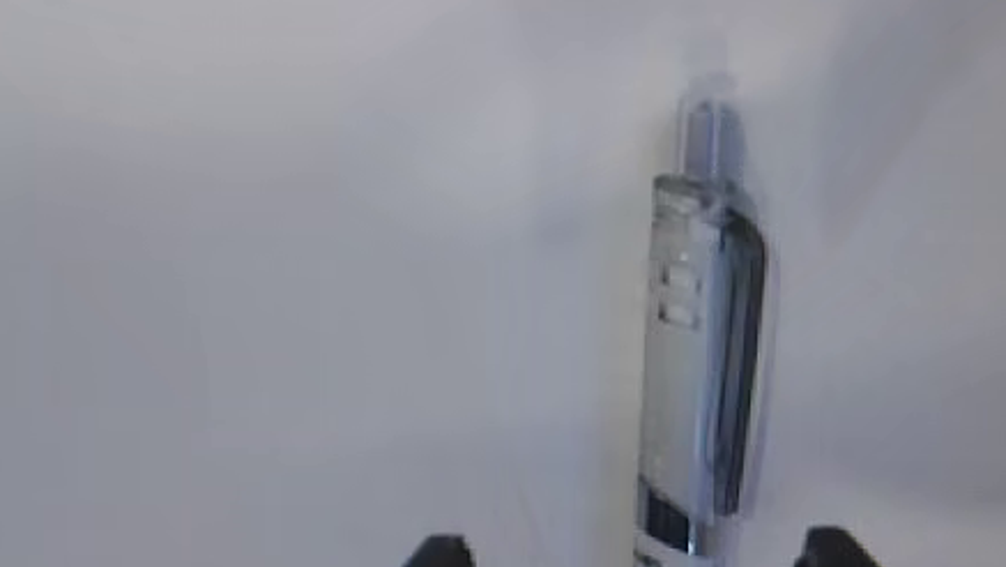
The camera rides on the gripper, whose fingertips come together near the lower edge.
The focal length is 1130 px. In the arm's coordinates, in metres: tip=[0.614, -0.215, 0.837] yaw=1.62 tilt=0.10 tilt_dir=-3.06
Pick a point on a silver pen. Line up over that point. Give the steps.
Silver pen: pixel (707, 254)
Going straight down, the gripper lands at: (622, 405)
Error right in the picture ≈ 0.011 m
Error up in the picture ≈ 0.024 m
Picture right, in the arm's axes = (cos(yaw), sin(yaw)) = (cos(1.62), sin(1.62)) = (-0.049, 0.999)
Picture up, in the arm's axes = (-sin(yaw), cos(yaw)) = (-0.999, -0.049)
Move = error right × picture right + error up × picture up = 0.011 × (-0.049, 0.999) + 0.024 × (-0.999, -0.049) = (-0.025, 0.010) m
New position = tip + move = (0.614, -0.215) + (-0.025, 0.010) = (0.589, -0.205) m
Length of the move = √((-0.025)² + 0.010²) = 0.027 m
Already lined up (within 0.02 m)? 0.027 ≥ 0.02, so no
